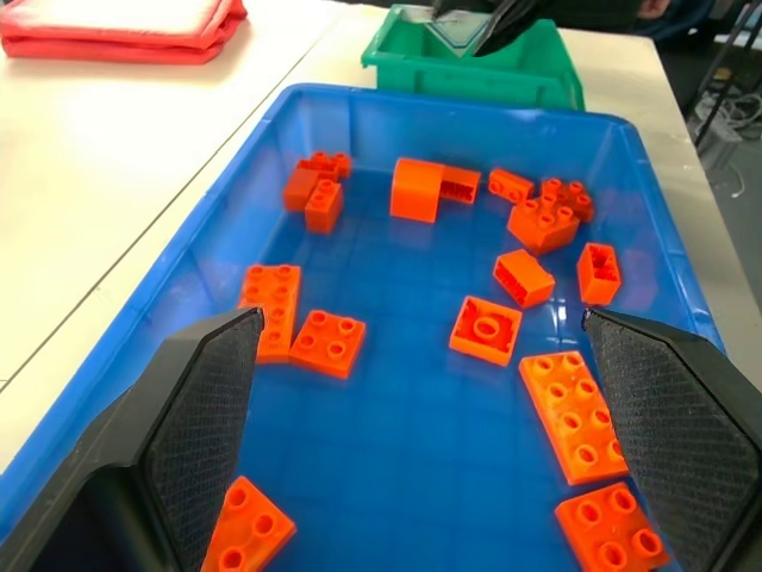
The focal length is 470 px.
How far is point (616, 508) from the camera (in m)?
0.173
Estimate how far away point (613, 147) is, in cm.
30.1
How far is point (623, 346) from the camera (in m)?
0.088
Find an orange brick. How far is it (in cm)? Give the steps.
Location: (569, 404)
Endpoints: (548, 354), (602, 478)
Size in the image = √((602 - 548)² + (478 - 354)²) = 135 px
True size ≈ 5.9 cm
Depth = focal length · true size / size in the image = 470 · 5.9 / 135 = 20.5 cm
